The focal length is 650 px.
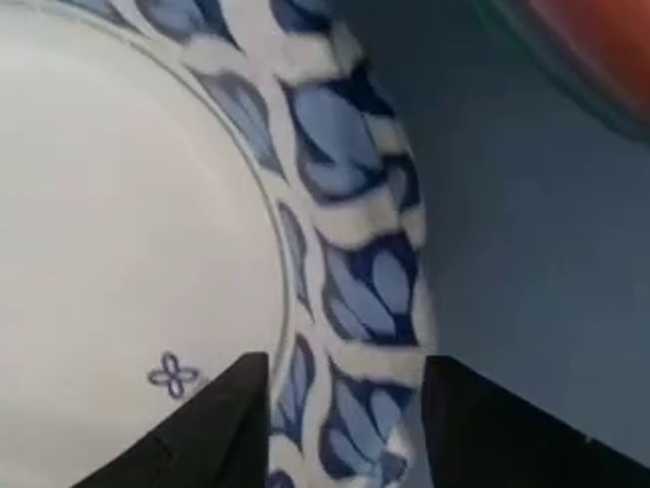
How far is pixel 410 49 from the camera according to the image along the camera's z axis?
0.482 feet

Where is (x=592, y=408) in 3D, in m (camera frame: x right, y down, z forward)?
(0.070, 0.044, 0.174)

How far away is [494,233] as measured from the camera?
0.160m

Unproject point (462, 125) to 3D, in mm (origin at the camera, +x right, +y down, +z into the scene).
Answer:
(31, -27, 152)

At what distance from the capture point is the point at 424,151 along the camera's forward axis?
0.504 feet

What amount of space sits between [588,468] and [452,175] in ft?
0.318

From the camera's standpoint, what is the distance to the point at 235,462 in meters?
0.072

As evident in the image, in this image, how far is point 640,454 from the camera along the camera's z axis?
0.584 ft

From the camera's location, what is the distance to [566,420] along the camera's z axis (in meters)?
0.175

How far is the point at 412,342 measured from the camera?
0.508 ft

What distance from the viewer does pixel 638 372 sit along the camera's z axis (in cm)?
17.1

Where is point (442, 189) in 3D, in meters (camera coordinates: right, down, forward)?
(0.027, -0.013, 0.156)

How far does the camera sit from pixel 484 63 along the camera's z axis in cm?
14.8
